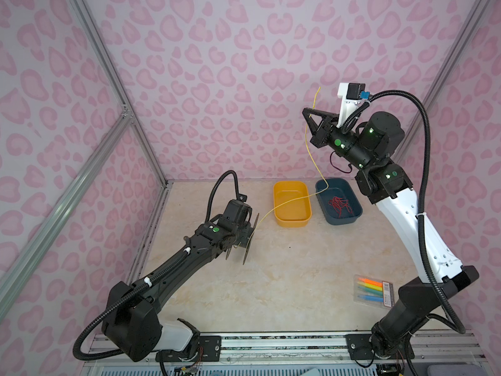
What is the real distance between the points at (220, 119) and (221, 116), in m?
0.014
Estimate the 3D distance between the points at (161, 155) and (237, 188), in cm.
63.6
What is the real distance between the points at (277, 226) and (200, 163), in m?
0.507
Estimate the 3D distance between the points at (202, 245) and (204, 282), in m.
0.432
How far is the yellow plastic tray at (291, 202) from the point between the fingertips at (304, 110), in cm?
30.5
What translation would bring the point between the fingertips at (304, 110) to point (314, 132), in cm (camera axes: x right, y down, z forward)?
2.0, 6.1, -1.8
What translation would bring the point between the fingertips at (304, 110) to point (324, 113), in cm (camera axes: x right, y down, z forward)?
3.7, 2.6, -4.9
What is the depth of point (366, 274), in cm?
90.7
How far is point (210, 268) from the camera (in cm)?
92.8
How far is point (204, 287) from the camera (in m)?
0.883
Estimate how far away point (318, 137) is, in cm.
53.3
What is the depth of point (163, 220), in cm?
108.7
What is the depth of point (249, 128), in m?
1.042
